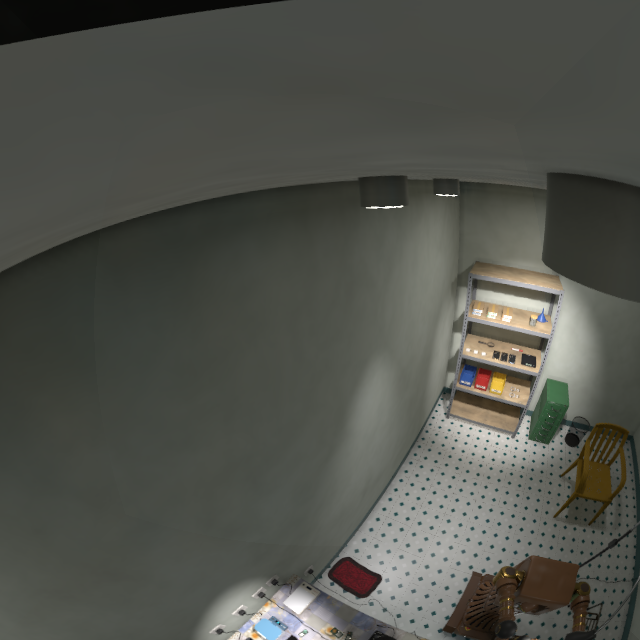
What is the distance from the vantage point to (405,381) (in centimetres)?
195.0

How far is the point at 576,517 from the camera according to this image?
1.472 meters

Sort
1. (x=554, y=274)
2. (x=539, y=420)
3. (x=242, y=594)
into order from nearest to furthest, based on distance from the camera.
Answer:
(x=242, y=594), (x=554, y=274), (x=539, y=420)

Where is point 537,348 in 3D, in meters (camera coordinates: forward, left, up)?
(2.489, -2.359, -0.309)

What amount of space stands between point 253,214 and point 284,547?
4.852ft

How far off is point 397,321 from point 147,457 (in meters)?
1.366

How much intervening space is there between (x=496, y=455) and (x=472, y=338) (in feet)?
4.394

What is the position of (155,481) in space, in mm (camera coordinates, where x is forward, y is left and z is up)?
(558, 411, -404)

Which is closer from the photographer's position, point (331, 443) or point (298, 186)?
point (298, 186)

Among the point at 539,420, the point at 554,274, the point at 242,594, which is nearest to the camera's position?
the point at 242,594

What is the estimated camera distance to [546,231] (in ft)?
0.459

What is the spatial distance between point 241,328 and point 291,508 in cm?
90.6

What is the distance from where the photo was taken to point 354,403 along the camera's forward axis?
134.1 cm

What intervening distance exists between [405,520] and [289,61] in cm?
283.3

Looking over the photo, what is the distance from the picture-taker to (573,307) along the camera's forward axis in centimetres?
207.9

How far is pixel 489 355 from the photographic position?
100.62 inches

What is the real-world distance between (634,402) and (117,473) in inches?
169.86

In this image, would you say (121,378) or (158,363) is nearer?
(121,378)

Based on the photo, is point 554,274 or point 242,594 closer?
point 242,594

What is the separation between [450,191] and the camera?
86.6 centimetres

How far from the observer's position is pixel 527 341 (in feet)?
8.349

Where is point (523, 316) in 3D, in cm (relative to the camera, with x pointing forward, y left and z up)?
(232.6, -199.0, 3.4)

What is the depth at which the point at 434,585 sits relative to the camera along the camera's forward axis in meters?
1.439
